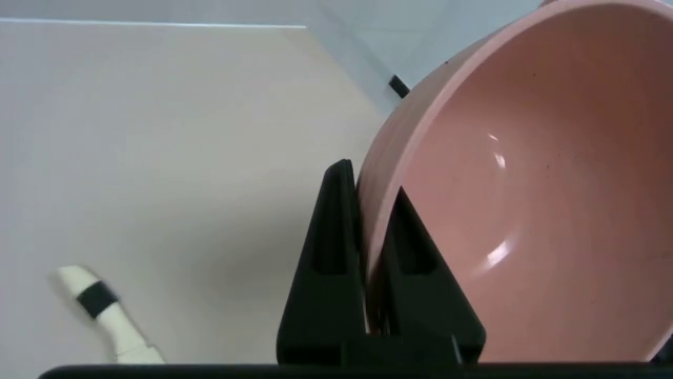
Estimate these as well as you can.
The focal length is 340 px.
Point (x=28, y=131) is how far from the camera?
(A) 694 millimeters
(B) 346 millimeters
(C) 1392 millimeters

B

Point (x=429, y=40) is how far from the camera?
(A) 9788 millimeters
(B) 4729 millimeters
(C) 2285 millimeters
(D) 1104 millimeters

D

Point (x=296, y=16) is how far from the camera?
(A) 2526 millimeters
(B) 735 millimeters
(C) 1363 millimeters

B

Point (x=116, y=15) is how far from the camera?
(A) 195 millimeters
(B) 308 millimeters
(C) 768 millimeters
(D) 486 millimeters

D

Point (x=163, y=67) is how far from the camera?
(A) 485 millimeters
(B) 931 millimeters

A

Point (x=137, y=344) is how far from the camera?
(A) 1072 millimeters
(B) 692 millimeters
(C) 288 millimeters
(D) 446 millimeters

C

